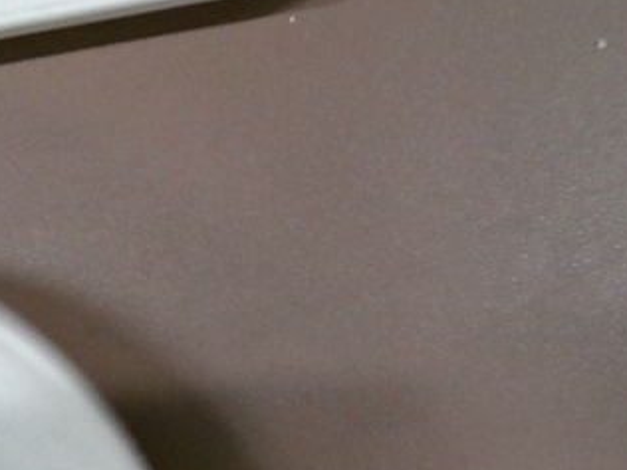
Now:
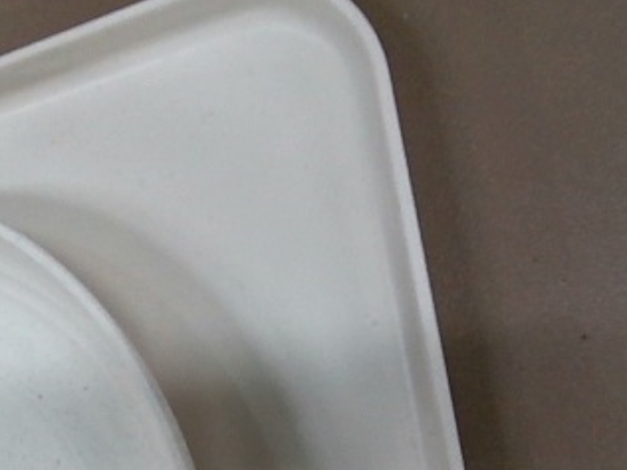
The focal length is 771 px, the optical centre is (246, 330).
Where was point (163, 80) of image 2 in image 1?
out of view
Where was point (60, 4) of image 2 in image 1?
out of view
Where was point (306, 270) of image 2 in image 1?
out of view
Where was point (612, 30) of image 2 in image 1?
out of view
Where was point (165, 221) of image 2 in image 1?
out of view
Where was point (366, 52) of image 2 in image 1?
out of view
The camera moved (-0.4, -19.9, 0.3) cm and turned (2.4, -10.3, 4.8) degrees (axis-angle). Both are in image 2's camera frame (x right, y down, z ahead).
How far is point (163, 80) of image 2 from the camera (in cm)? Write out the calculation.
Same point in image 1: out of view, so can't triangulate
Estimated depth ≈ 18.8 cm
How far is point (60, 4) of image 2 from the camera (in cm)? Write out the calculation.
Same point in image 1: out of view, so can't triangulate
Estimated depth ≈ 20.4 cm
